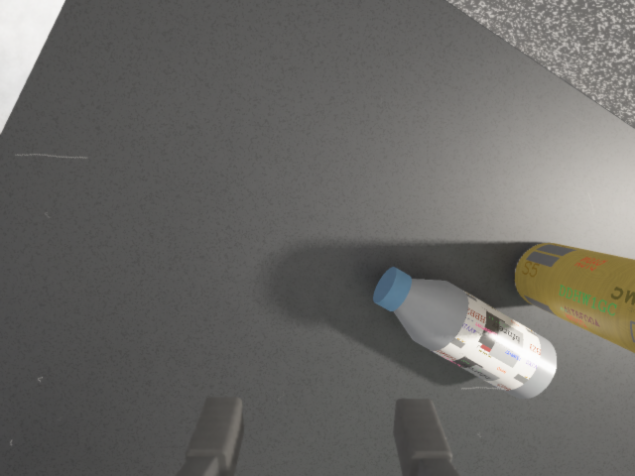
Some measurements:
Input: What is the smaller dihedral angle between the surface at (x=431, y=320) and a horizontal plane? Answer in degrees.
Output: 27 degrees
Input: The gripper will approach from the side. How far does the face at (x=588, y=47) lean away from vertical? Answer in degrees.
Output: 0 degrees
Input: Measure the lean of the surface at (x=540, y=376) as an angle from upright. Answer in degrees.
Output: 89 degrees
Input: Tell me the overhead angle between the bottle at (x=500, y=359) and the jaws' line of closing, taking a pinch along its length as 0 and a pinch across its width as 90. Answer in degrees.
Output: 30 degrees
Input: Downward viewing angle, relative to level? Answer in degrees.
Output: 82 degrees
